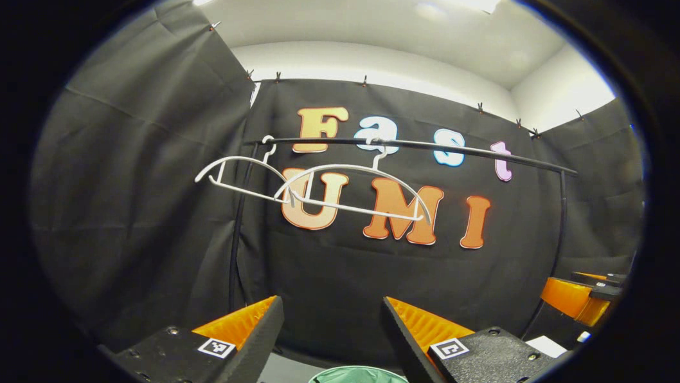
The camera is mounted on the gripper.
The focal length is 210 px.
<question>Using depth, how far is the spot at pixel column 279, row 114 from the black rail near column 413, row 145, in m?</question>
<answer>0.96</answer>
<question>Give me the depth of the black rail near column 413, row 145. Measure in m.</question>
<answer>0.42</answer>
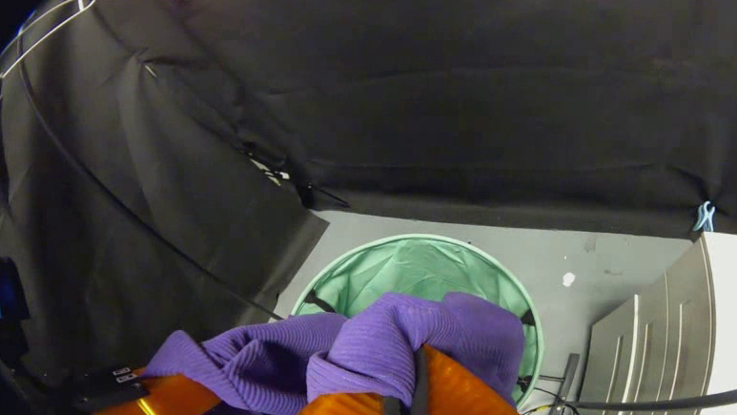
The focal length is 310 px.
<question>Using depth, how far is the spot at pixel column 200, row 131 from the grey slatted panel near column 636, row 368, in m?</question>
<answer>1.24</answer>
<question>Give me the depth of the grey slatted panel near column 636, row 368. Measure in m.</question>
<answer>0.27</answer>
